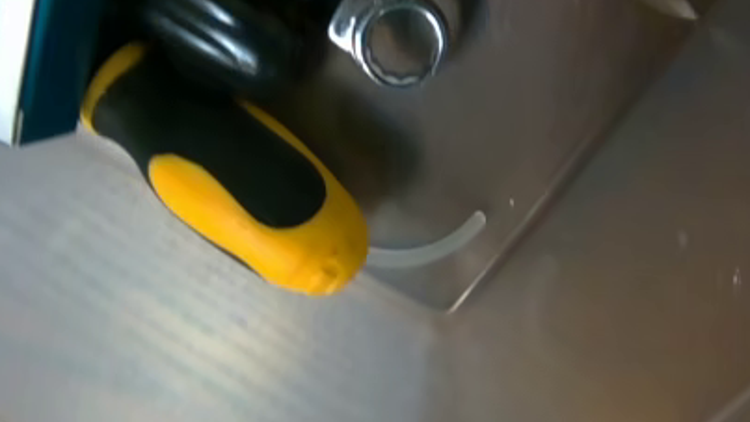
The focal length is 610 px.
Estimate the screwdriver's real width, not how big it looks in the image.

The width across the screwdriver works out to 3.0cm.

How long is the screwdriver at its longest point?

At its longest, the screwdriver measures roughly 6.8cm.

